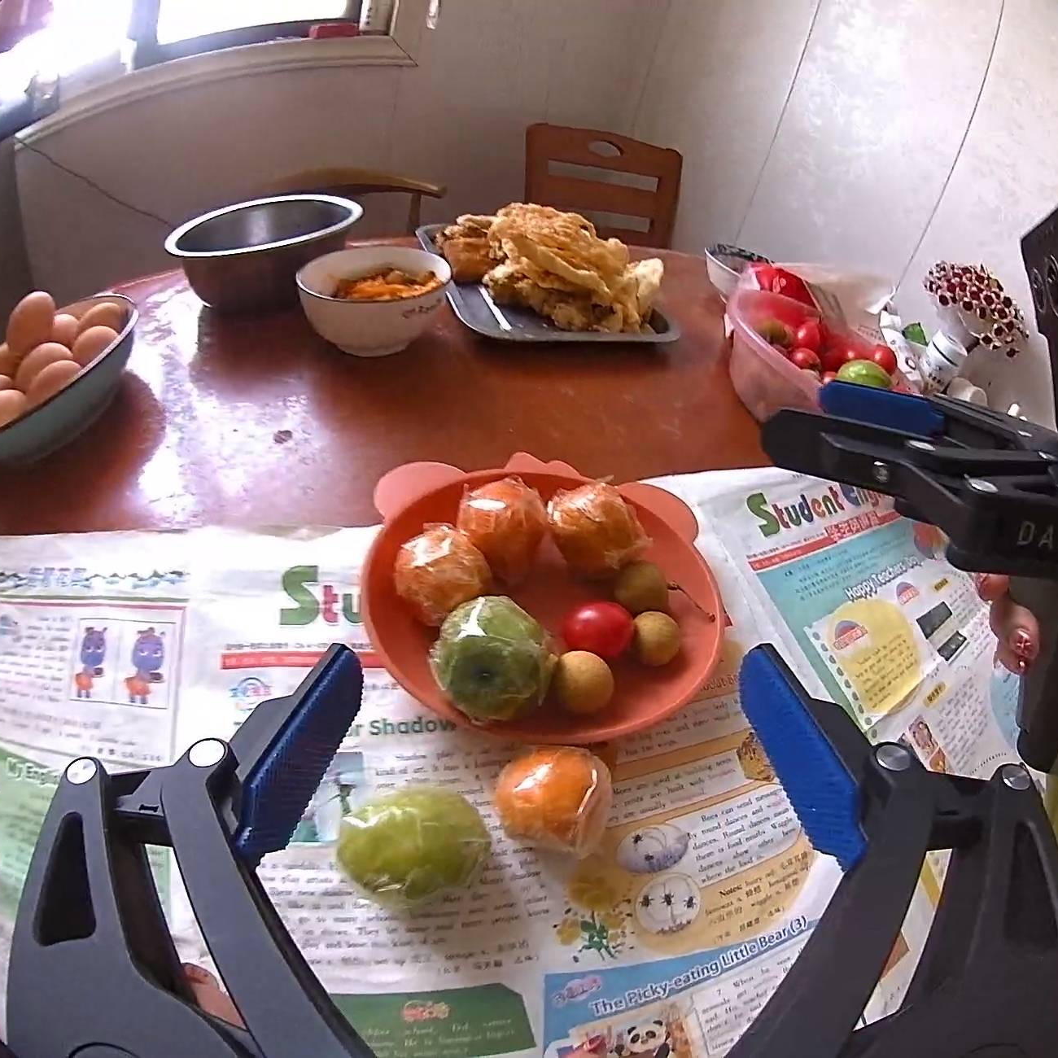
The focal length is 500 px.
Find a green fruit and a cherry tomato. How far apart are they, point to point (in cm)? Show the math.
Green fruit: at (415, 842), depth ≈ 12.2 cm
Cherry tomato: at (600, 630), depth ≈ 19.9 cm
Gap across the image ≈ 7.9 cm
Depth gap = 19.9 - 12.2 = 7.7 cm
Total distance = √(gap across the image² + depth gap²) = √(7.9² + 7.7²) = 11.0 cm
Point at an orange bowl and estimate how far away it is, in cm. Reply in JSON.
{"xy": [419, 494], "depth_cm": 22.5}
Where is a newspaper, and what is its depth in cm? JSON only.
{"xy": [125, 648], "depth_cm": 16.1}
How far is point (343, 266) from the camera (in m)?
0.340
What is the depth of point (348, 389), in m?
0.310
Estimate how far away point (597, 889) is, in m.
0.151
